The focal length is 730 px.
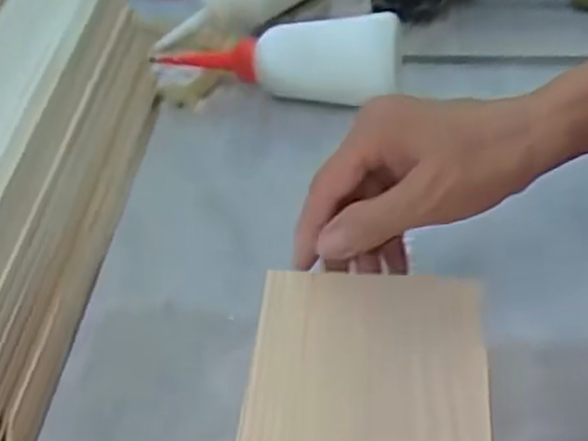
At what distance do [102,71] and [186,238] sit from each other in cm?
11.9

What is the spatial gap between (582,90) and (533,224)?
13.9cm

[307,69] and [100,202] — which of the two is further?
[307,69]

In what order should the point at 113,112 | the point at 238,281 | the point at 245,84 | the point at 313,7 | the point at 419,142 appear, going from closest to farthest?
the point at 419,142 → the point at 238,281 → the point at 113,112 → the point at 245,84 → the point at 313,7

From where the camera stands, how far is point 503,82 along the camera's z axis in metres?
0.551

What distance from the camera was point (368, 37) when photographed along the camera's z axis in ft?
1.593

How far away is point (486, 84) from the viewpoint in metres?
0.552

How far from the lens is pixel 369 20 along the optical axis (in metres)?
0.488

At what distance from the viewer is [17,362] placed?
1.182 ft

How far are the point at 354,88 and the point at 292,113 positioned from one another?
0.158ft

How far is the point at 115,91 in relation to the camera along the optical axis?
1.562ft

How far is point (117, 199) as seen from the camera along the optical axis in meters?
0.464

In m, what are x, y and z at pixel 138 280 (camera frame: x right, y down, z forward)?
(-0.092, 0.035, 0.434)

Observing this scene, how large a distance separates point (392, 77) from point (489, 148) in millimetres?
210

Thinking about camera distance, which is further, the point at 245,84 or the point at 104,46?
the point at 245,84

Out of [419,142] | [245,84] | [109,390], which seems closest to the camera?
[419,142]

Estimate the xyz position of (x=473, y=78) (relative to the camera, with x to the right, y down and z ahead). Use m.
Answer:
(0.136, -0.108, 0.550)

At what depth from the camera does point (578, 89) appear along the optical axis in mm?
321

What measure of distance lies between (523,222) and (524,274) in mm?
35

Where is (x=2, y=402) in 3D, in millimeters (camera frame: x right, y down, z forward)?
(-136, 85, 345)

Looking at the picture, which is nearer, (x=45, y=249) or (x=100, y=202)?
(x=45, y=249)

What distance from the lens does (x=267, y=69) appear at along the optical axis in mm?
507

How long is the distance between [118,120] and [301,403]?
0.849ft
